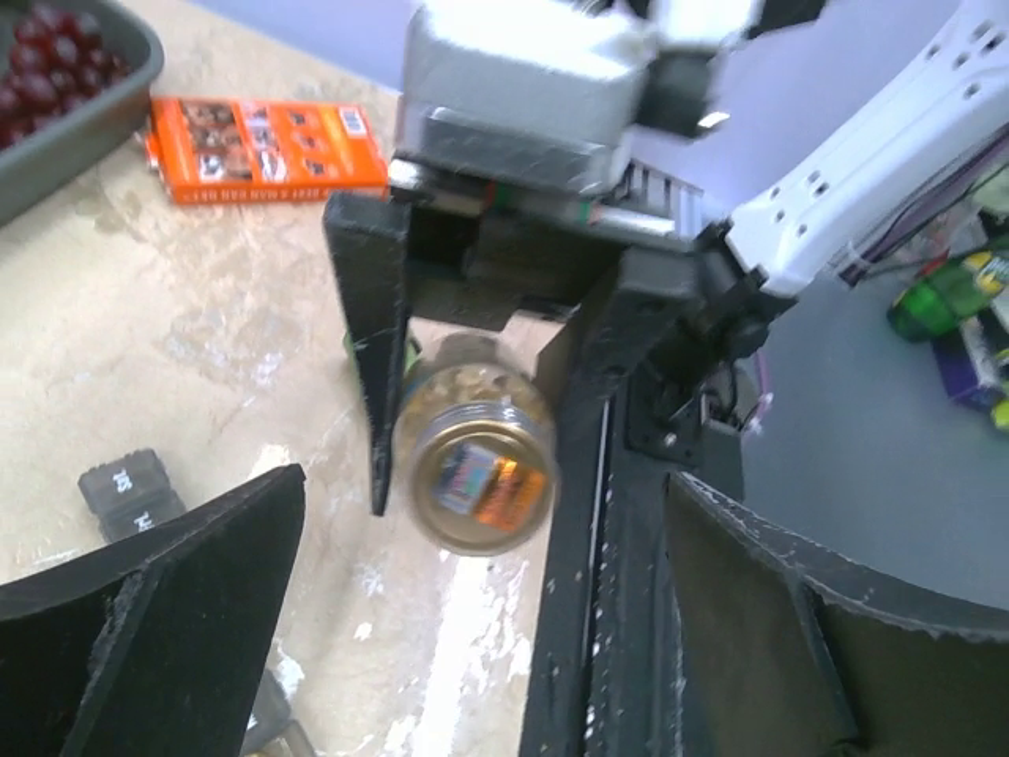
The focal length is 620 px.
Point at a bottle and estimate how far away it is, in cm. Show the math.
Pixel: (957, 290)
Endpoints: (939, 266), (972, 316)
Size in the image = sqrt((972 - 939)**2 + (316 - 266)**2) = 60 px
Real size ~ 6.8 cm
Distance = focal length * real size / size in the image = 620 * 6.8 / 60 = 70.3 cm
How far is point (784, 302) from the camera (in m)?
0.444
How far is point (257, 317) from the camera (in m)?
0.447
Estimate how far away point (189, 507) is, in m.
0.363
